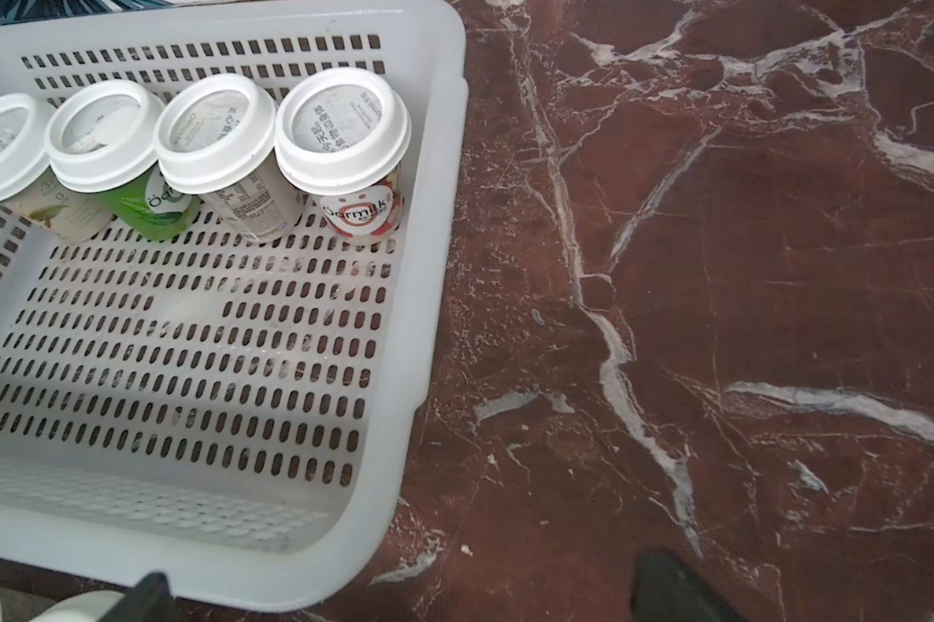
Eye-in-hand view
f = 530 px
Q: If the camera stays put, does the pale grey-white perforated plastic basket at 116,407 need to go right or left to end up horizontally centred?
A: right
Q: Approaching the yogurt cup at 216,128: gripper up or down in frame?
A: up
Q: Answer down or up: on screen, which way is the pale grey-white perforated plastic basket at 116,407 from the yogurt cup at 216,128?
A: down
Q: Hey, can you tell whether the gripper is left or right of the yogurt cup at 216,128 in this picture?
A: right
